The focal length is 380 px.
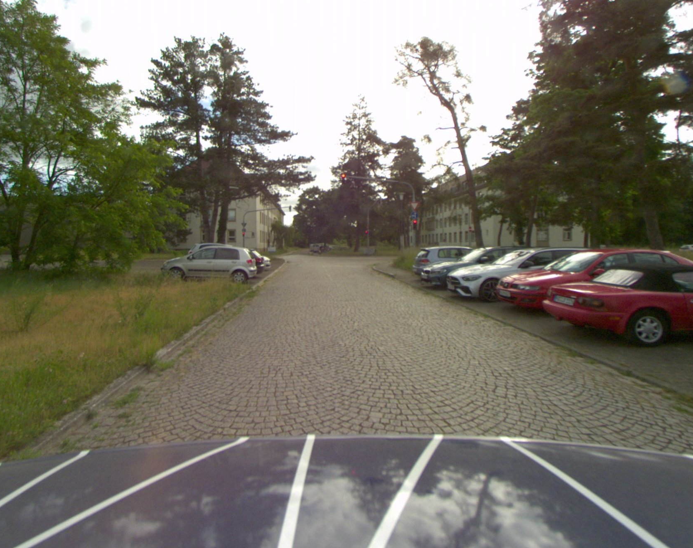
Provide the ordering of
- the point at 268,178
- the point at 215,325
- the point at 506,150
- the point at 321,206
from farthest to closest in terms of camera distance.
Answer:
the point at 321,206 > the point at 506,150 > the point at 268,178 > the point at 215,325

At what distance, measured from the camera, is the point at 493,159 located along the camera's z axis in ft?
136

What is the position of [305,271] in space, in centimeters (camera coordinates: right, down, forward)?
(-256, -18, 2272)

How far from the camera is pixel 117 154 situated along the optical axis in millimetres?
11109

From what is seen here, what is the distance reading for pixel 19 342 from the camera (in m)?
6.16

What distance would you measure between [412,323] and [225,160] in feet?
90.7

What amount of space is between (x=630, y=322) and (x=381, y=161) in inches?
2319

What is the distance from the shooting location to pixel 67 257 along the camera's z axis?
39.4 feet

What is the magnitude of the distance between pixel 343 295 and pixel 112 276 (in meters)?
8.52

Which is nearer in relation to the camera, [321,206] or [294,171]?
[294,171]

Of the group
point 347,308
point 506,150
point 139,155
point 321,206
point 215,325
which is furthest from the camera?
point 321,206

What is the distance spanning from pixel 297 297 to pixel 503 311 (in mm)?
5787

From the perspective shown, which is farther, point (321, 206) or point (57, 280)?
point (321, 206)

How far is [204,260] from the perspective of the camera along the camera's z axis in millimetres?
15589

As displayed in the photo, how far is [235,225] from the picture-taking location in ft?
203

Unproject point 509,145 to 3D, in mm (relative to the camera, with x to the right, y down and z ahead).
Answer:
(16903, -13589, 40526)

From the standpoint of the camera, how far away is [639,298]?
6.39 m

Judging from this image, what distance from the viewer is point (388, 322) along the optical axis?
8.26 metres

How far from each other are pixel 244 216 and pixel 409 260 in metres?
44.9

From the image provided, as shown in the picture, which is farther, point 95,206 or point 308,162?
point 308,162

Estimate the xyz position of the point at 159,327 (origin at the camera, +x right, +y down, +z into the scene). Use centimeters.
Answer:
(-347, 99, 676)

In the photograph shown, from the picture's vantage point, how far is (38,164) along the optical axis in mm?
13442

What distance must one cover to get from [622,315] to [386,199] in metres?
45.0
